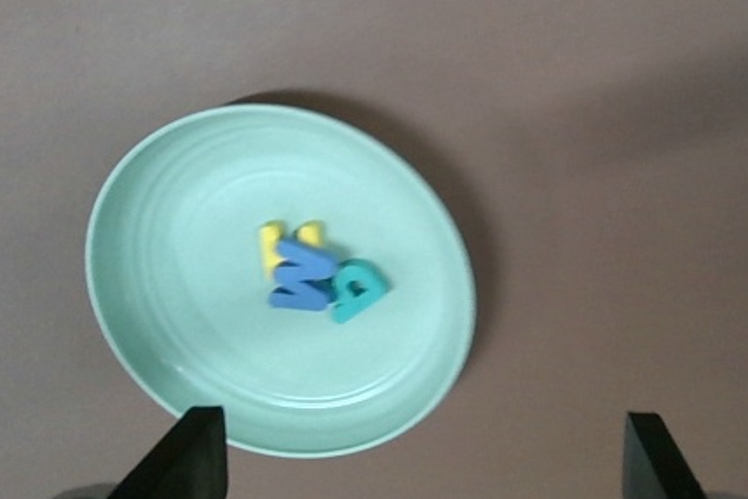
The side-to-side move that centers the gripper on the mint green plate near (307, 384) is 3 inches to the left.
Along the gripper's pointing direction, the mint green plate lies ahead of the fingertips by 8 inches.
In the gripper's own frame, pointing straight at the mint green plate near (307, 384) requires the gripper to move down.
